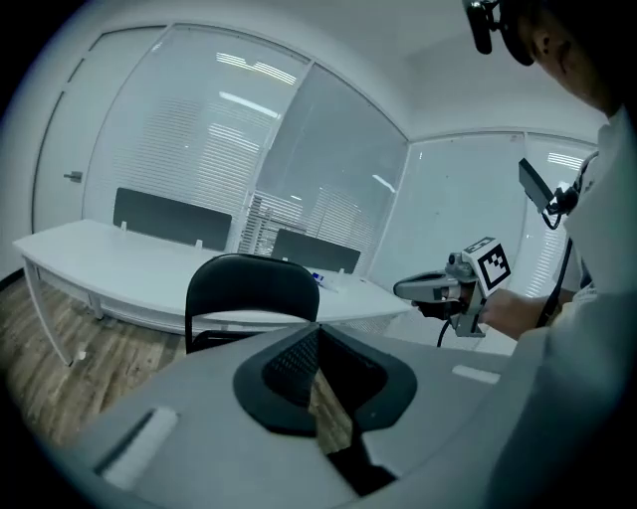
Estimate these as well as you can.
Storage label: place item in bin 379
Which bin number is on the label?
Bin 379
Tell me how far into the scene the chair at [253, 288] sits, measured from the camera. Use cm. No need to be exact. Write numbers in words.
Forty-four centimetres
depth check: the spot at pixel [306, 312] beyond the spot at pixel [284, 230]? True or false?
False
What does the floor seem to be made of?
The floor seems to be made of wood or wood-look planks.
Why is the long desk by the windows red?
The long desk by the windows isn't red; it's white.
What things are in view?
In view are a white desk with dark panels, a black chair, glass walls with blinds, a door, a person holding a gripper device with a black-and-white marker, and dark gripper jaws with a brownish piece between them.
